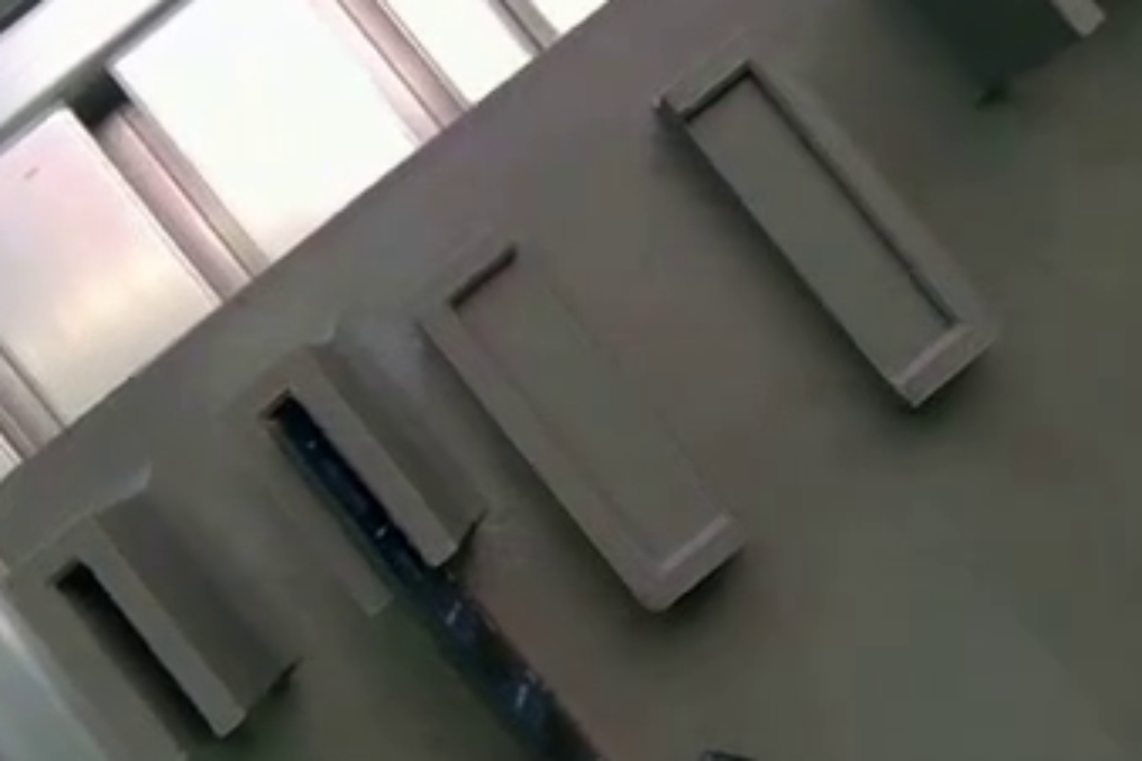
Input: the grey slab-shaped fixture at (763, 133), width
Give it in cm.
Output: 1.8 cm.
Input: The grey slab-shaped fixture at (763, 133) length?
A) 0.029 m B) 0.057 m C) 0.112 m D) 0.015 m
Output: B) 0.057 m
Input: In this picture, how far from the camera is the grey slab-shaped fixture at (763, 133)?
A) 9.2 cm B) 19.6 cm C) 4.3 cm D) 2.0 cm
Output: B) 19.6 cm
